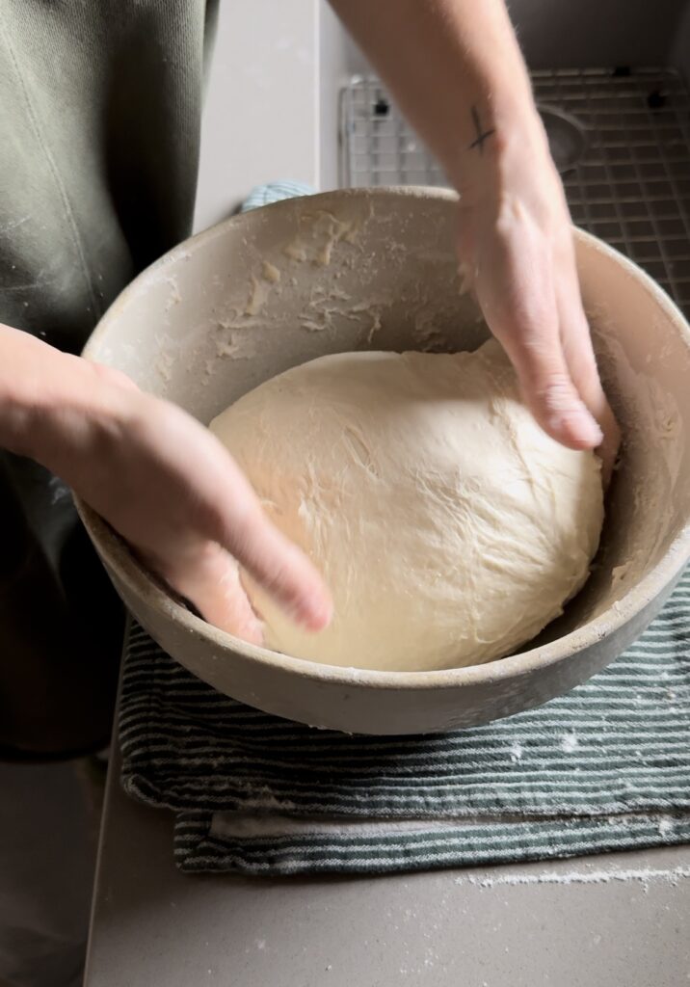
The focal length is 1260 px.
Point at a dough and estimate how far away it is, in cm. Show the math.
Position in the image: (415, 506)
Edges: (244, 397), (567, 599)
Apparent span = √((567 − 244)² + (599 − 397)²) = 381 px
Actual span ≈ 21.0 cm
Depth = focal length × actual span / apparent span = 1260 × 21.0 / 381 = 69.4 cm
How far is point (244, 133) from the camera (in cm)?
89.2
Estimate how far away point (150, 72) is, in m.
0.65
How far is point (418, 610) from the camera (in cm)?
66.6
